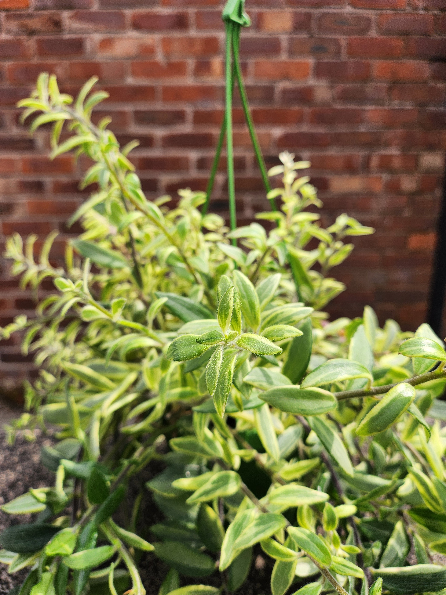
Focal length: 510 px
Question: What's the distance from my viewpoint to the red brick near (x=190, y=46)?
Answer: 1.93 meters

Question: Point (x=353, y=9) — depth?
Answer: 1.93 meters

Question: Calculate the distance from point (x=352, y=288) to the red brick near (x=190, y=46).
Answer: 1.20 meters

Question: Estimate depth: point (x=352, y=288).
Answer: 2.29 meters

